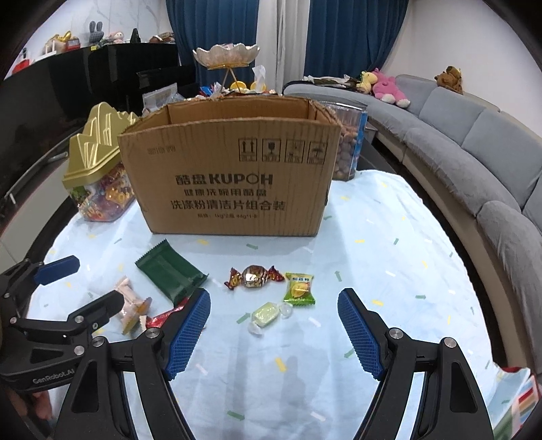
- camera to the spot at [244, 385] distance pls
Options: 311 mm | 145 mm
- 145 mm
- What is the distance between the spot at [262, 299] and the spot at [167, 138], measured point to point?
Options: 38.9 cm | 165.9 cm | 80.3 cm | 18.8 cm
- 18.8 cm
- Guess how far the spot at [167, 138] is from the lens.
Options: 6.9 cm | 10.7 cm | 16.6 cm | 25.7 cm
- 16.6 cm
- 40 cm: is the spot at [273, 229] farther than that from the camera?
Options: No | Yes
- No
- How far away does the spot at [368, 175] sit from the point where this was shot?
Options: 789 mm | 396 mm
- 396 mm
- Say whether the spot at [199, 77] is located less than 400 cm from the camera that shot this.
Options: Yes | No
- Yes
